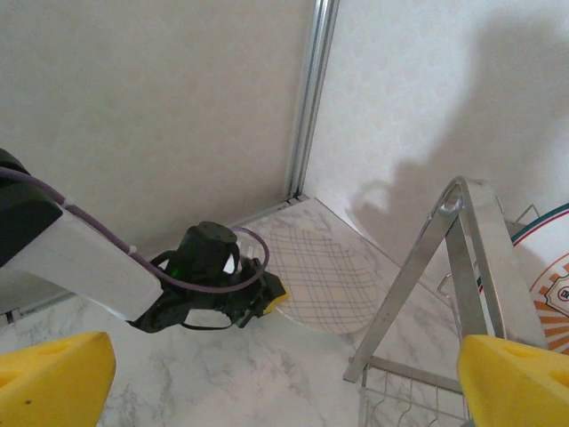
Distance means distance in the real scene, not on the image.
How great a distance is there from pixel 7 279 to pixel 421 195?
2.401 feet

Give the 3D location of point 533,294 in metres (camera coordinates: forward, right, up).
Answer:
(0.257, 0.185, -0.057)

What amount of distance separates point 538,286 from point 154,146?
0.58 m

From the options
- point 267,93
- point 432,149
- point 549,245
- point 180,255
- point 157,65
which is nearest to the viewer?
point 549,245

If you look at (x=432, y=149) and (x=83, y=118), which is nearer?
(x=83, y=118)

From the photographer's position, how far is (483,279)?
192mm

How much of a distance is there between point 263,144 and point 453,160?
1.321 feet

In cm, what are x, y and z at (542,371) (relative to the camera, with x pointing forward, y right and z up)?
(6.9, 5.2, -3.1)

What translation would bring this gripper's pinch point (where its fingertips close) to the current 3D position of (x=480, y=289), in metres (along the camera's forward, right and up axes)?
(0.151, 0.137, -0.015)

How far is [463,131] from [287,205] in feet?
1.49

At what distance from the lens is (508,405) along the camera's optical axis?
0.244 ft

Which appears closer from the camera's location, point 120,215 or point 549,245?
point 549,245

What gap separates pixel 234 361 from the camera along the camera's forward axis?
1.810 ft

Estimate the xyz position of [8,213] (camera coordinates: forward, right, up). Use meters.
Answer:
(0.220, -0.175, 0.002)

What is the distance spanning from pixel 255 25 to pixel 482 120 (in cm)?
40.6

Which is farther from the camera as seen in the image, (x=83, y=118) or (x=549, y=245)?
(x=83, y=118)

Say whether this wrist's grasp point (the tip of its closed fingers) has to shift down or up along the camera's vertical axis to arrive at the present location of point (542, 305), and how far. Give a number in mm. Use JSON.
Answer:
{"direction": "down", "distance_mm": 27}

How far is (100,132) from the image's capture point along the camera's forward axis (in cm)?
54.1

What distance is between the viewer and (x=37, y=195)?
0.24 m

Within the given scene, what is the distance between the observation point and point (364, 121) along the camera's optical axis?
701mm

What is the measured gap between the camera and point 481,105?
1.678 feet

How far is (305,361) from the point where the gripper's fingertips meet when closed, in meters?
0.52

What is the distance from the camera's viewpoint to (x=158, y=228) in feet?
2.42

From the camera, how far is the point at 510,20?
449 millimetres

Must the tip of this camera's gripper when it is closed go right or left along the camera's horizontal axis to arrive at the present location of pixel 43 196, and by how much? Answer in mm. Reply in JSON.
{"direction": "left", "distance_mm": 172}

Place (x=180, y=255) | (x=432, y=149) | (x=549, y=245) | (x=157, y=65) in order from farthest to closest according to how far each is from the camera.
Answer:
(x=432, y=149), (x=157, y=65), (x=180, y=255), (x=549, y=245)

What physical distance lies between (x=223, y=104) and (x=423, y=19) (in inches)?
14.41
